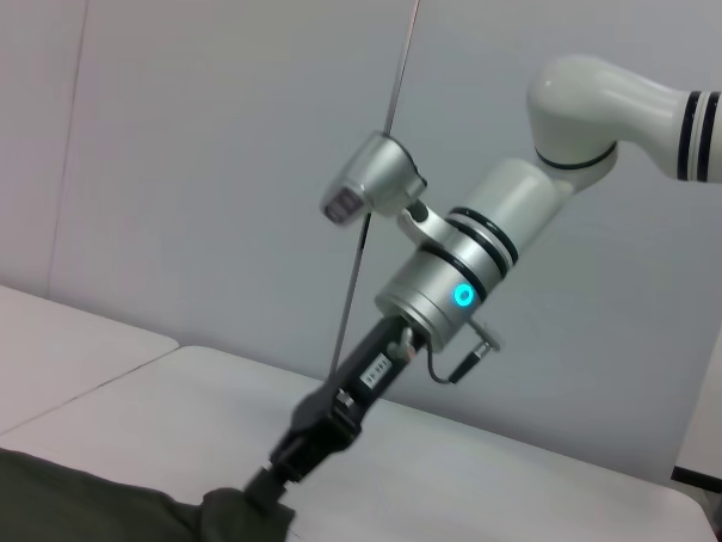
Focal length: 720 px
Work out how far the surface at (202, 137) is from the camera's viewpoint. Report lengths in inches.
31.7
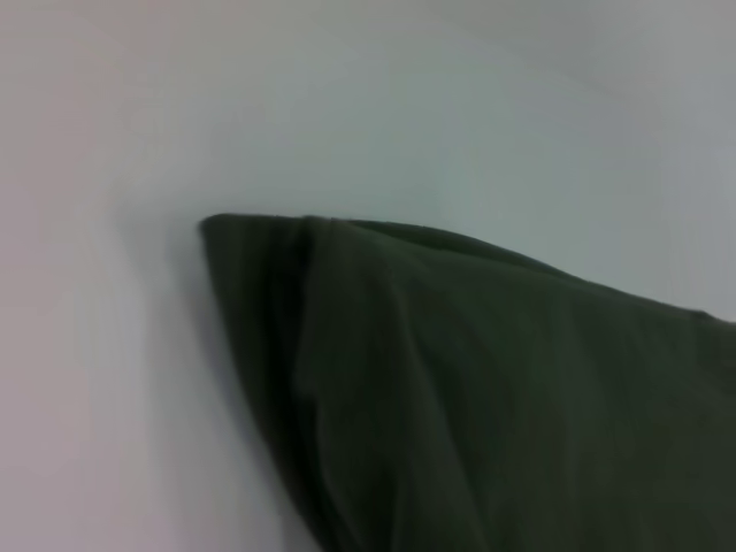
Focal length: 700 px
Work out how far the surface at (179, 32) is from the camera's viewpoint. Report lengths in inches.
9.8
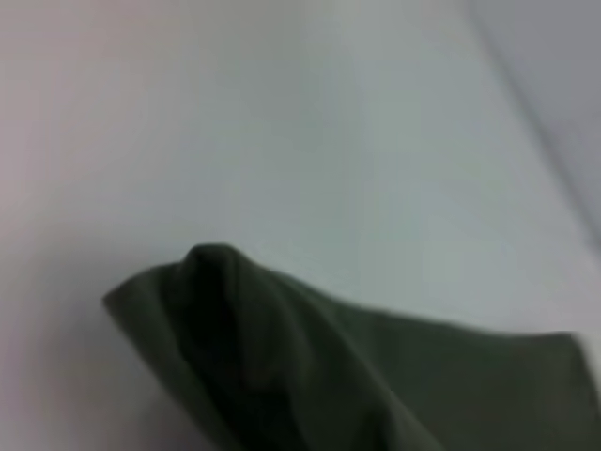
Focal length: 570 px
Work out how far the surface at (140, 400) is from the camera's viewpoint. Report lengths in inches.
8.8
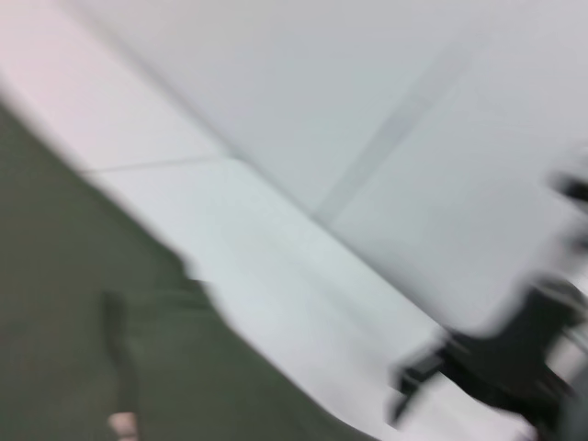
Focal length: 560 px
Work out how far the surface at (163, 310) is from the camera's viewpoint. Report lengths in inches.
18.1
